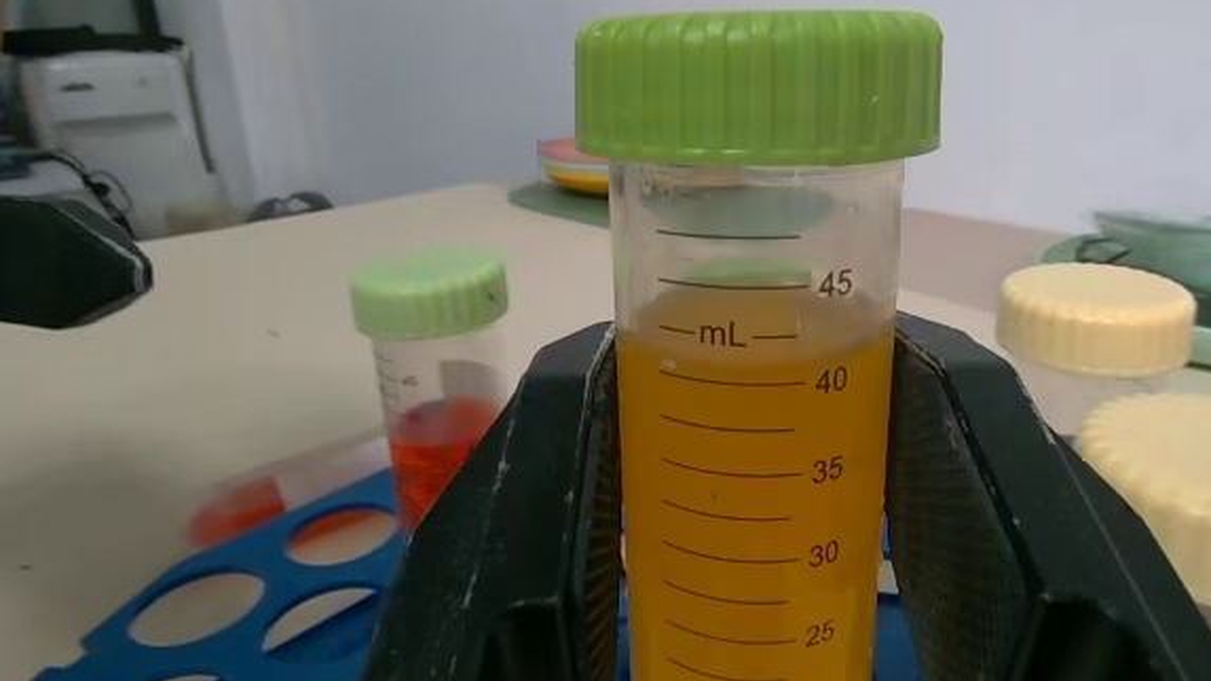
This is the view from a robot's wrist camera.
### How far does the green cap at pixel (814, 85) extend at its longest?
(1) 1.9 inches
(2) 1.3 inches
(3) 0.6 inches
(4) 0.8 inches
2

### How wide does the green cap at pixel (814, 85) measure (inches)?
0.5 inches

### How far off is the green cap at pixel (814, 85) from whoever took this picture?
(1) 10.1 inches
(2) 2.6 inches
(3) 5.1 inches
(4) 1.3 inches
2

